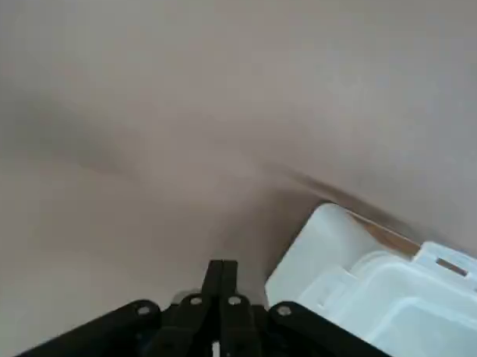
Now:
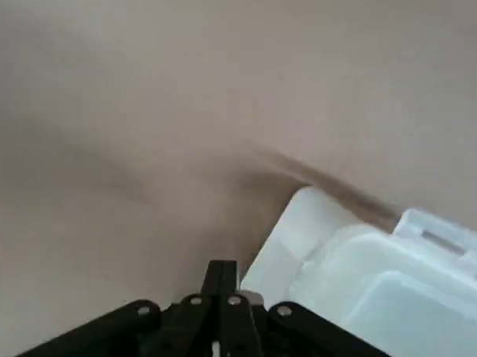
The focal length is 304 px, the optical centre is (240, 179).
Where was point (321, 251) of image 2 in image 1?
[350, 274]
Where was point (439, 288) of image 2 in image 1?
[449, 308]
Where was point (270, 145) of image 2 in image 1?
[296, 165]
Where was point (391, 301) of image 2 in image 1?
[410, 320]
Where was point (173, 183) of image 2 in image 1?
[207, 199]
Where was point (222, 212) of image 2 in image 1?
[250, 224]
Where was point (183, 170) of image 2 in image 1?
[217, 188]
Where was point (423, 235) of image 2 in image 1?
[438, 262]
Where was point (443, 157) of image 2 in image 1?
[452, 175]
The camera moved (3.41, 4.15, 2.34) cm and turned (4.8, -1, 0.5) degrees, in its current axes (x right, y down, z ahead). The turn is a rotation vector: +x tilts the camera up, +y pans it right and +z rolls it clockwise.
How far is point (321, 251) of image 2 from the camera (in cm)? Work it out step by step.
Match in image 1: (350, 274)
Lens distortion: small
Corrected for the turn = (350, 274) rotated by (-4.8, 1, -0.5) degrees = (360, 302)
Parallax in y = 302 − 251 = 51 px
Pixels from centre = 302 − 179 = 123 px
Depth = (focal length × move down − pixels from centre × move ahead) ÷ parallax = (304 × 4.15 − 123 × 2.34) ÷ 51 = (1261.6 − 287.82) ÷ 51 = 973.78 ÷ 51 = 19.1 cm
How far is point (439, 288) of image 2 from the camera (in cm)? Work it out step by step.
Match in image 1: (449, 308)
Lens distortion: small
Corrected for the turn = (449, 308) rotated by (-4.8, 1, -0.5) degrees = (467, 339)
Parallax in y = 339 − 288 = 51 px
Pixels from centre = 339 − 179 = 160 px
Depth = (focal length × move down − pixels from centre × move ahead) ÷ parallax = (304 × 4.15 − 160 × 2.34) ÷ 51 = (1261.6 − 374.4) ÷ 51 = 887.2 ÷ 51 = 17.4 cm
